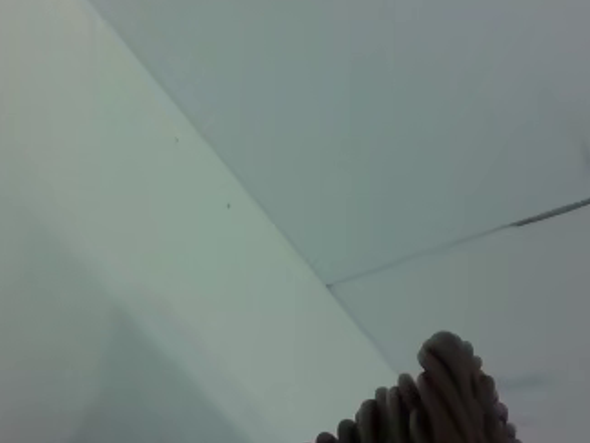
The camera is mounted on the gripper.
From where the picture was taken, the spot at pixel <141, 370> is about 38.4 centimeters away.
The depth at the spot at pixel <390, 179> is 56.4 centimeters.
The estimated distance from the spot at pixel <106, 425> to the spot at pixel <368, 374> is 33.5 centimeters.
The distance from the camera to the spot at pixel <106, 425> is 34.8 centimeters.
From the lens, the spot at pixel <241, 157> is about 54.3 centimeters away.
The estimated depth of the spot at pixel <488, 79> from the camera is 51.1 centimeters.
The actual distance between the spot at pixel <390, 179> and the spot at pixel <102, 55> is close to 17.6 centimeters.
For the spot at pixel <102, 55> versus the spot at pixel <368, 374>, closer to the camera is the spot at pixel <102, 55>.
